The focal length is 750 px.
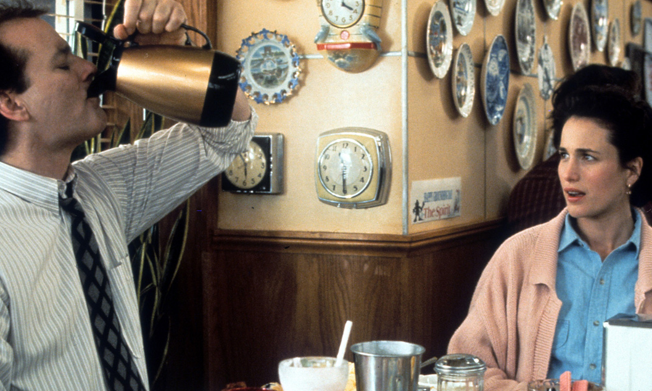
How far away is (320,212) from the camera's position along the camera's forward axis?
302cm

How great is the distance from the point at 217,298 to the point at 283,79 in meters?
0.96

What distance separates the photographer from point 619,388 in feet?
4.98

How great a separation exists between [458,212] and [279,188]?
882 millimetres

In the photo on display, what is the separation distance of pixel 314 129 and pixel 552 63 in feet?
7.79

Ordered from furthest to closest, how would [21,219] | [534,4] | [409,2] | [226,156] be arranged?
[534,4] → [409,2] → [226,156] → [21,219]

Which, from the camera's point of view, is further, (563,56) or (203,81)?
(563,56)

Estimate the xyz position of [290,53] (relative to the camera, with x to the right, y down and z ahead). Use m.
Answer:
(-0.14, -0.56, 3.02)

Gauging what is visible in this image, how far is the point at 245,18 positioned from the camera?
310 centimetres

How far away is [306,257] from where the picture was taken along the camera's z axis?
3.04 meters

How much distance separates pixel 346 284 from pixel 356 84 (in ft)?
2.58

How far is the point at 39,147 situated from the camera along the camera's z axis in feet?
5.73

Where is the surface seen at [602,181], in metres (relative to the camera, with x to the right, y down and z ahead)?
(0.82, -0.04, 2.23)

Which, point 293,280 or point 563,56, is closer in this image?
point 293,280

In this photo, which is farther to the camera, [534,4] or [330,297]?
[534,4]

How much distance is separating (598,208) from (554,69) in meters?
2.86

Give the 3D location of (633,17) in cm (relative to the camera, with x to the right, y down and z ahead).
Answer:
(273, -158, 671)

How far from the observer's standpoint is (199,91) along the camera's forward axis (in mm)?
1688

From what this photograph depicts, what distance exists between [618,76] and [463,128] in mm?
714

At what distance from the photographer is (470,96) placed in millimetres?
3514

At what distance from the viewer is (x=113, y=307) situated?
1749 mm

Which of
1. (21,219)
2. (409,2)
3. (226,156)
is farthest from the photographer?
(409,2)

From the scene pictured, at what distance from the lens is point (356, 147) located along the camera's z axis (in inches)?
114
